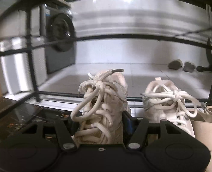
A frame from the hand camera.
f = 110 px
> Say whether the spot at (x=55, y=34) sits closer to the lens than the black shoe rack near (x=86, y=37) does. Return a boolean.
false
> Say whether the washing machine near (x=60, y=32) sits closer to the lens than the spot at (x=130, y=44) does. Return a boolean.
true
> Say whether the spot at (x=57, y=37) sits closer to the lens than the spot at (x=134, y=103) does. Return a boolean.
false
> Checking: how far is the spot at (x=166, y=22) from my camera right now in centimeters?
approx. 108.3 centimetres
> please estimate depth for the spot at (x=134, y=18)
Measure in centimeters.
approx. 116.4 centimetres
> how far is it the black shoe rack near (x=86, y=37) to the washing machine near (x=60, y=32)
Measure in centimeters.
approx. 105.0 centimetres
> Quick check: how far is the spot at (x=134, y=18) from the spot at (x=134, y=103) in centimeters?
approx. 118.8 centimetres
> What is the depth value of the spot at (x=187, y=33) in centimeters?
approx. 101.5 centimetres
